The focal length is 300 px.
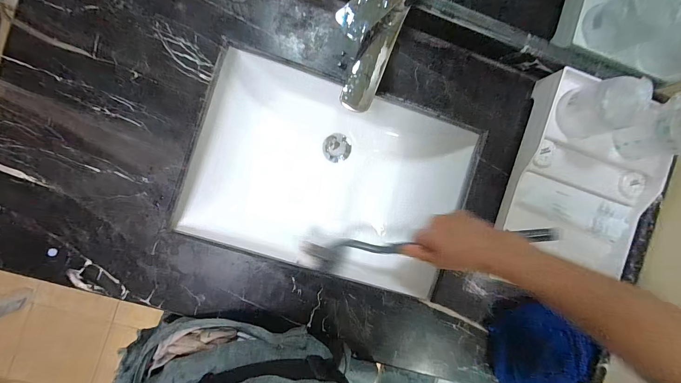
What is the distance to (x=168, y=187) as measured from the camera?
445mm

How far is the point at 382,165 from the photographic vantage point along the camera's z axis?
0.620 m

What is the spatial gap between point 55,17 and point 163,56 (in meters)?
0.147

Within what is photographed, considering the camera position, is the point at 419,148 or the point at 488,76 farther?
the point at 419,148

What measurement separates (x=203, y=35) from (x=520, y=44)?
0.463m

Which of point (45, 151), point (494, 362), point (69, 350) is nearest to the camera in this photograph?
point (45, 151)

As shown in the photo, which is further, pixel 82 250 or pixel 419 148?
pixel 419 148

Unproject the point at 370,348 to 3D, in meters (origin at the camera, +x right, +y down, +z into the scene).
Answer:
(0.048, 0.256, 0.484)

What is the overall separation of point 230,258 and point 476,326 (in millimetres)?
418

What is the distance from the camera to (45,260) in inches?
16.71

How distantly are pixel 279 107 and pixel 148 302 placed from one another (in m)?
0.389

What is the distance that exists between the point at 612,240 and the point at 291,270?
0.517m

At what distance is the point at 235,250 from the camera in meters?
0.463

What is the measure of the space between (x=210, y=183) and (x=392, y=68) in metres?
0.360

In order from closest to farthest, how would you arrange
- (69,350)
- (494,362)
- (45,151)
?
(45,151) → (494,362) → (69,350)

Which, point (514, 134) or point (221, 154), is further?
point (221, 154)

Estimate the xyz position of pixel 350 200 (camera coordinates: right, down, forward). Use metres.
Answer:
(0.021, 0.018, 0.629)

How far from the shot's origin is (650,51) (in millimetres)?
438

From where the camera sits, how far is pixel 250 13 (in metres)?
0.445

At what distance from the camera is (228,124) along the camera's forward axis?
524 millimetres

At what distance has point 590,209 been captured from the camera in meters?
0.473

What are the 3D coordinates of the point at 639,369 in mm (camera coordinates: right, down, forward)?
(255, 152, 254)

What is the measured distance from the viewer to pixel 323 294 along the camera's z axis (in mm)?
473
